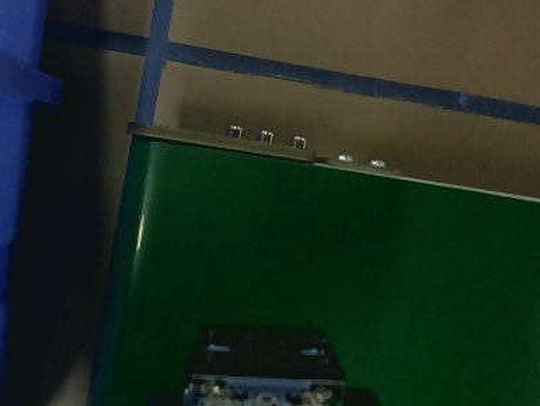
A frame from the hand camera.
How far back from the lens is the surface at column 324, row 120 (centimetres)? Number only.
35.1
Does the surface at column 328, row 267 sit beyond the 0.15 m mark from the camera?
yep
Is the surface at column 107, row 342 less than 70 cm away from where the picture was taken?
yep
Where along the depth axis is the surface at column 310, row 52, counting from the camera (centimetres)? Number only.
34.7
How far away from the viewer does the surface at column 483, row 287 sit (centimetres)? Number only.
29.2
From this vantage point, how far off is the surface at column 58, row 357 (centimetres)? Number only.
34.7
